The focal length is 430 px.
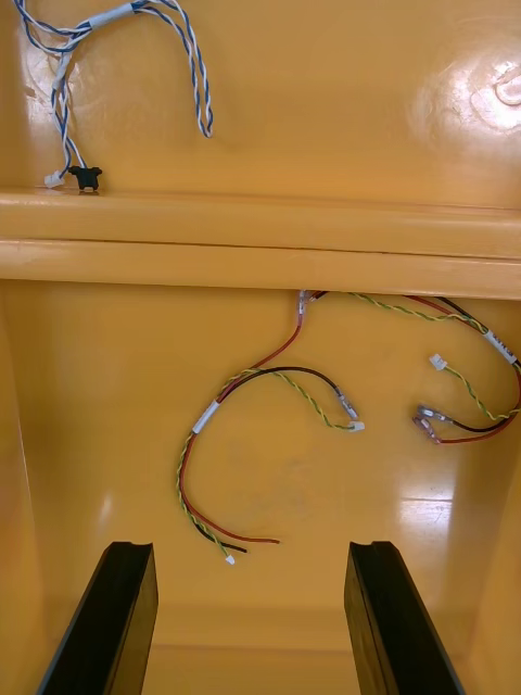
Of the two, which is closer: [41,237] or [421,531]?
[41,237]

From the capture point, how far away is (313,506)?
0.270 meters

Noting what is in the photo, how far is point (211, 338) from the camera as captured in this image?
23.6 centimetres

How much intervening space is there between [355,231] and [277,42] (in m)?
0.105

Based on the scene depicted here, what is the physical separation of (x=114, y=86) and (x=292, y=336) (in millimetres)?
149

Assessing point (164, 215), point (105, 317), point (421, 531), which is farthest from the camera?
point (421, 531)

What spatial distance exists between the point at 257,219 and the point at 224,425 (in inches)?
5.30

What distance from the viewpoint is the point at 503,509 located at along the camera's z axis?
0.891 ft

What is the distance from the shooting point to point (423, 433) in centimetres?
25.4

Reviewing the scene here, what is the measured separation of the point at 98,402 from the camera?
24.8 centimetres

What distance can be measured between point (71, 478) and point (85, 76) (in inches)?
8.67

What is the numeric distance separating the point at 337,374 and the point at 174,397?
0.094 meters

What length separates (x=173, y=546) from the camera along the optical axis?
0.915ft

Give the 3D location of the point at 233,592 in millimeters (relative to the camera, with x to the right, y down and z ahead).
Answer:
(-12, 168, 291)

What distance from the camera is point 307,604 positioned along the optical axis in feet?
0.966

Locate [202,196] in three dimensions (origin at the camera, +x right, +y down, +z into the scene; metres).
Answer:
(-0.024, -0.075, 0.213)

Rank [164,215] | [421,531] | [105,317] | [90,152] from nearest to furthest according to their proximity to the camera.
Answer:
[164,215]
[90,152]
[105,317]
[421,531]

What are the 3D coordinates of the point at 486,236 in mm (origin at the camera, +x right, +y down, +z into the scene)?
(87, -41, 157)

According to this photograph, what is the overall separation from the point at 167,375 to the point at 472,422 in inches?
7.11

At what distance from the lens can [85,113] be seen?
0.659 feet

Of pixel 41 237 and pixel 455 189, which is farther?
pixel 455 189

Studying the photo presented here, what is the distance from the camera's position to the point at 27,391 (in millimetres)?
246

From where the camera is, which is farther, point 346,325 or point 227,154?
point 346,325
